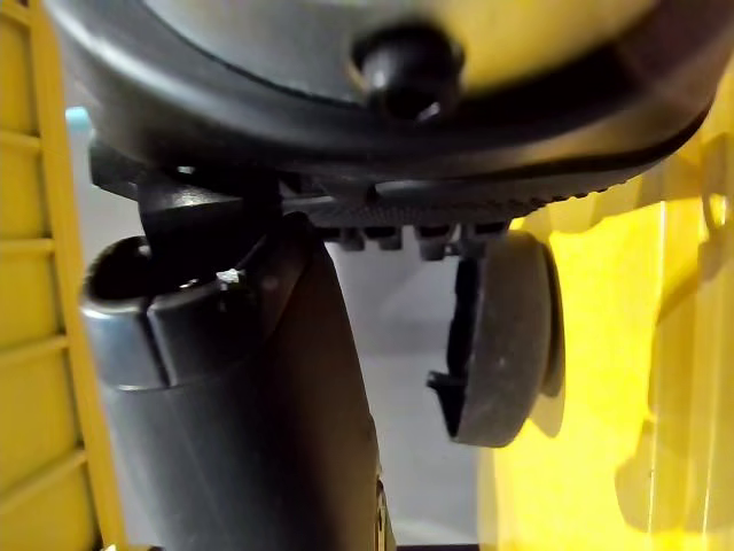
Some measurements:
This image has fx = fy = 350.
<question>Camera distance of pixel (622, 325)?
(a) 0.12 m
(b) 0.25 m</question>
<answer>a</answer>
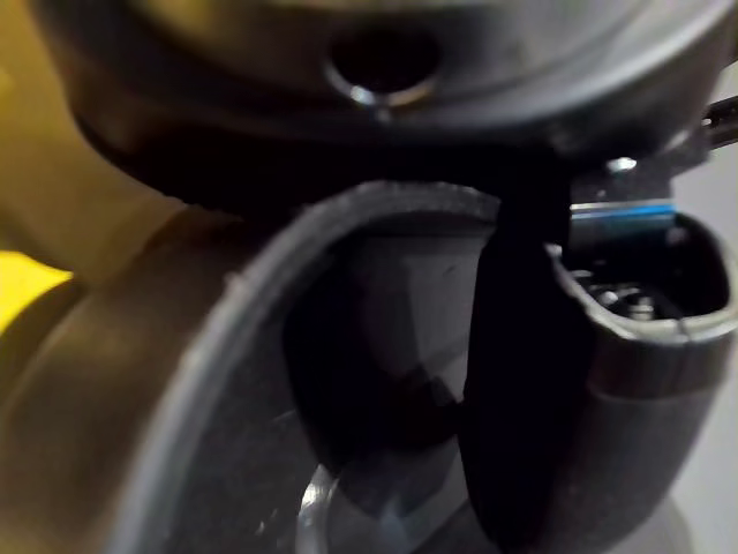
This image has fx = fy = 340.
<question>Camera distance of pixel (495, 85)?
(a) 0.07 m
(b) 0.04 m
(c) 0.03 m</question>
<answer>b</answer>
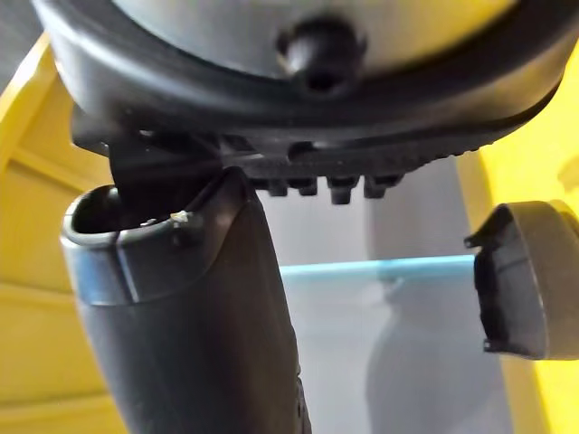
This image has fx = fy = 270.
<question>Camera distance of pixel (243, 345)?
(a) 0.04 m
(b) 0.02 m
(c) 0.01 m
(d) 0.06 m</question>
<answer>d</answer>
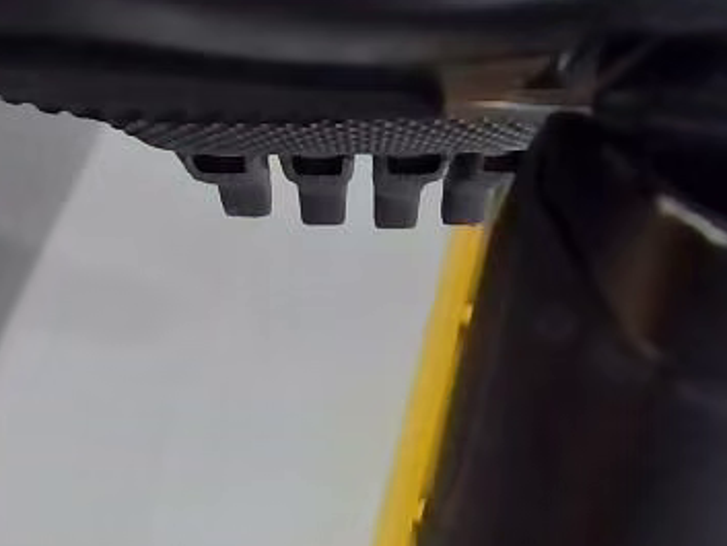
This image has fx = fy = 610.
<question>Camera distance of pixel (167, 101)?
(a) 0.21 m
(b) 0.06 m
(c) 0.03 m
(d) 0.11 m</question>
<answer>b</answer>
